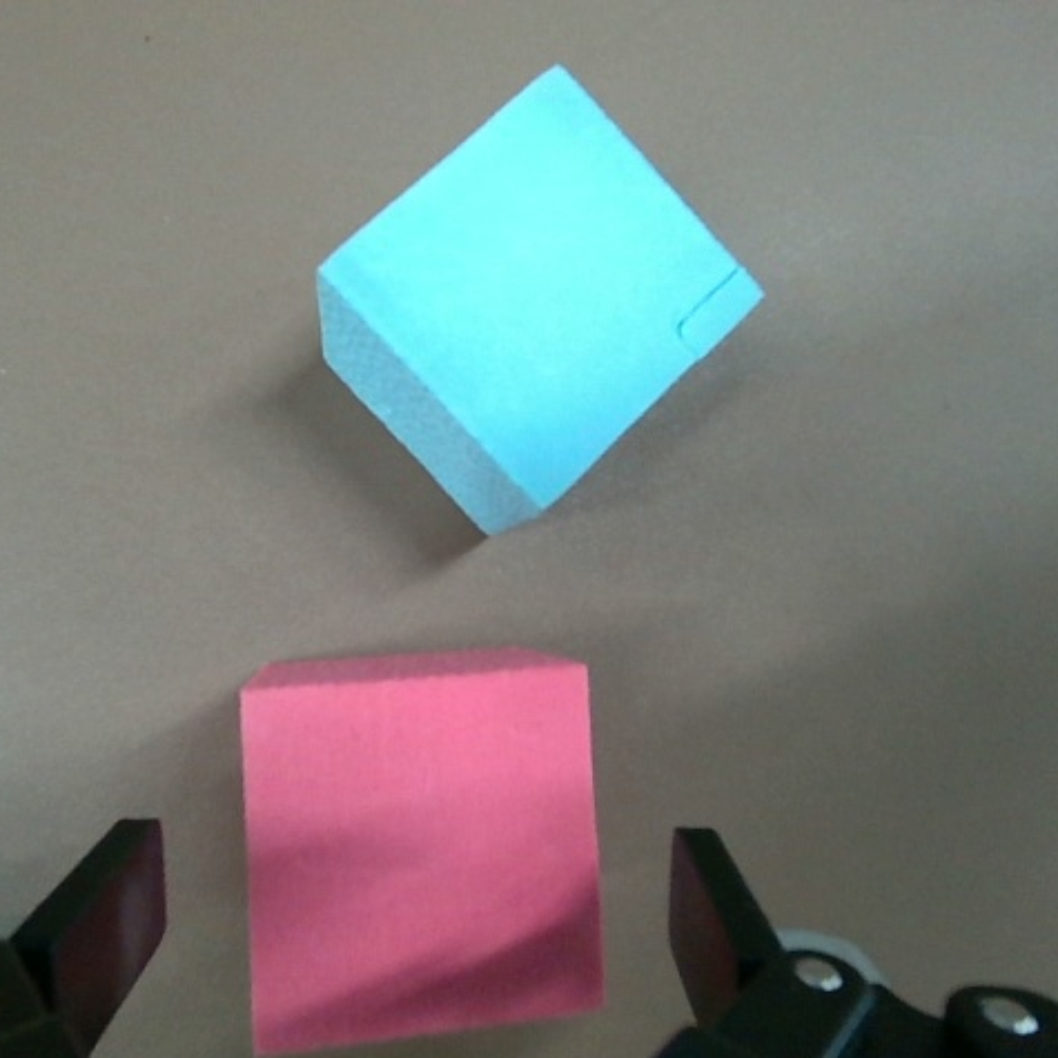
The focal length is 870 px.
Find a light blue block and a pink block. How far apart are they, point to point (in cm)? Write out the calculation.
Light blue block: pixel (526, 299), depth ~ 15.2 cm
Pink block: pixel (417, 785), depth ~ 14.3 cm
Offset in the image plane ~ 8.5 cm
Depth offset = 15.2 - 14.3 = 0.9 cm
Distance = sqrt(offset in the image plane**2 + depth offset**2) = sqrt(8.5**2 + 0.9**2) = 8.5 cm
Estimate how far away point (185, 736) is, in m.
0.194
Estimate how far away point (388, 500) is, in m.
0.205
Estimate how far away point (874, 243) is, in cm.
22.9
